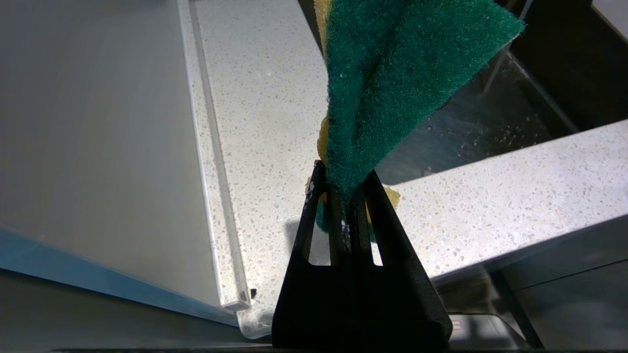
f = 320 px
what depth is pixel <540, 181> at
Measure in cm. roughly 35.2 cm
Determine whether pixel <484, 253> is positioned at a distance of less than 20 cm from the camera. no
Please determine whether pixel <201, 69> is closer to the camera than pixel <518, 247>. no
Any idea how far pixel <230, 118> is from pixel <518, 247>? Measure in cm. roughly 35.1 cm
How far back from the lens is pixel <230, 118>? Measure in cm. roughly 39.9 cm
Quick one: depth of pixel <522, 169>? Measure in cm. roughly 35.8 cm
